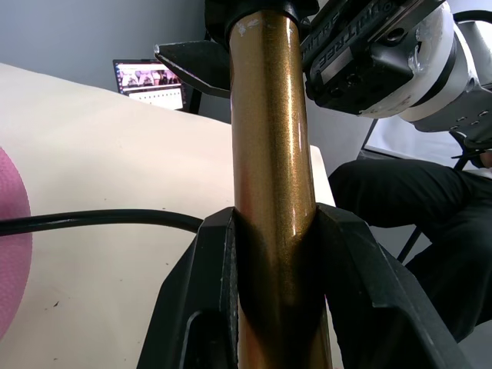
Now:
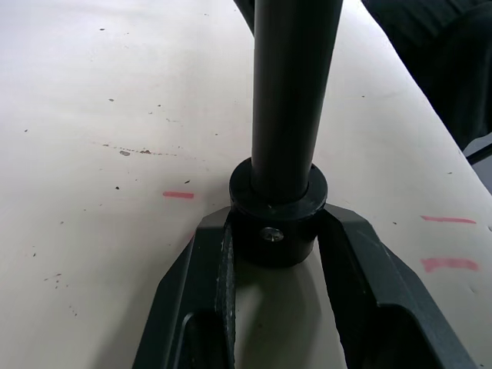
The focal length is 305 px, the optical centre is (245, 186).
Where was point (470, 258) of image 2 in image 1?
out of view
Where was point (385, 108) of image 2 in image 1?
hidden
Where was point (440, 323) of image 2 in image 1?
on the gripper
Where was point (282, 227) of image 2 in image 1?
moved
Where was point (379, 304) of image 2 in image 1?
on the gripper
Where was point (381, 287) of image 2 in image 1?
on the gripper
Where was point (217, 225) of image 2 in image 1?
on the gripper
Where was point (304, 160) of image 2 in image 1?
on the gripper
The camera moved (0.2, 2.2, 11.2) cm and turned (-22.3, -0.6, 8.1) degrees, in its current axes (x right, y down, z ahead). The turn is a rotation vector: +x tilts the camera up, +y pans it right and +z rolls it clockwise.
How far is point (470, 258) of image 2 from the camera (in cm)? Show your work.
Match in image 1: out of view, so can't triangulate
Depth ≈ 11.0 cm
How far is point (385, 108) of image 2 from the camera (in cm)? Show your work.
Match in image 1: hidden, so can't triangulate
Depth ≈ 17.4 cm
